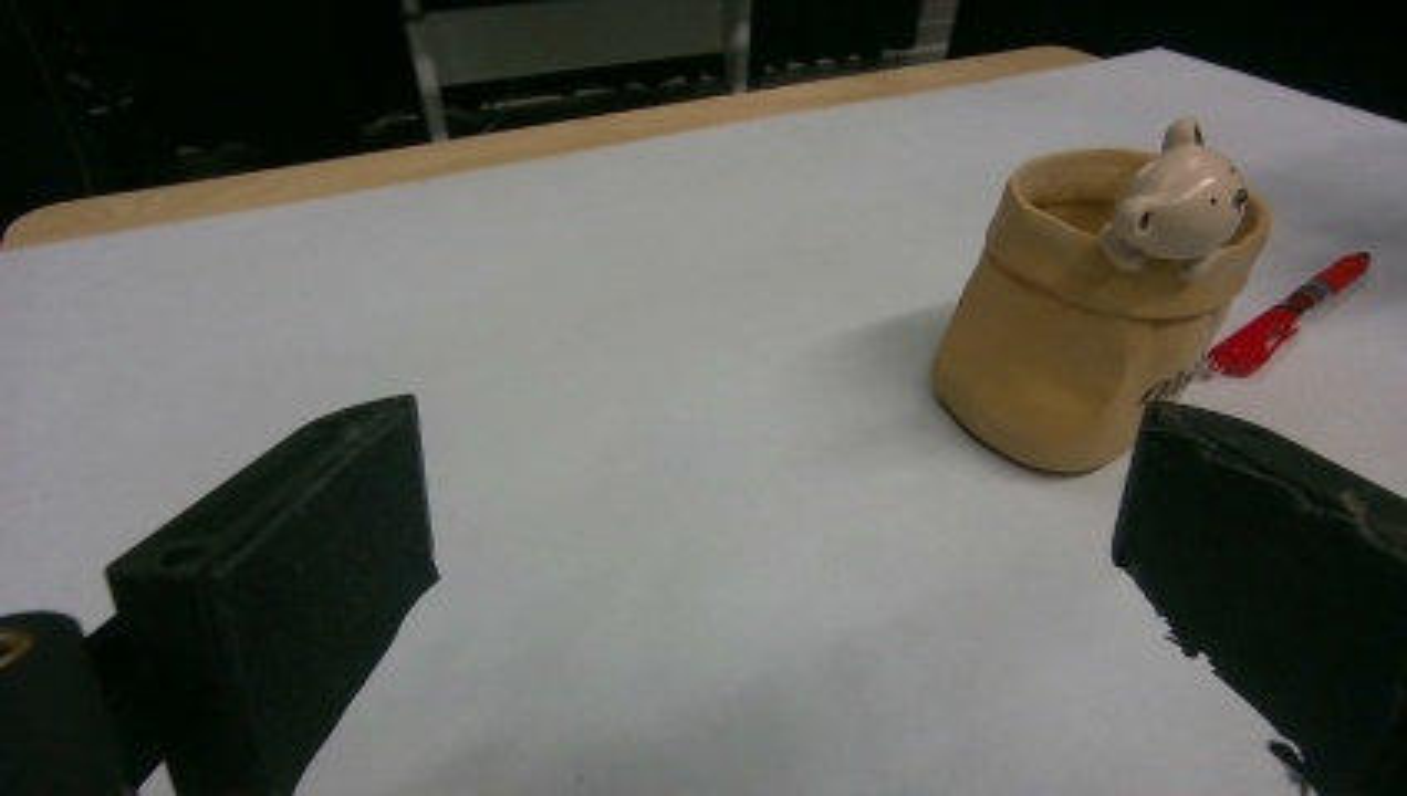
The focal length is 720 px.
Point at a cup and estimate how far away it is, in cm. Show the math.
Position in the image: (1076, 313)
Edges: (1003, 456), (1186, 121)
Apparent size = sqrt((1186 - 1003)**2 + (456 - 121)**2) = 382 px
Physical size ~ 10.4 cm
Depth = focal length * physical size / apparent size = 720 * 10.4 / 382 = 19.6 cm
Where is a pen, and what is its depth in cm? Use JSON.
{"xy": [1289, 313], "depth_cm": 28.9}
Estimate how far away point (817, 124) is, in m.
0.454
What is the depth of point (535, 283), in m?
0.309
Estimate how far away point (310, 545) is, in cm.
6.7
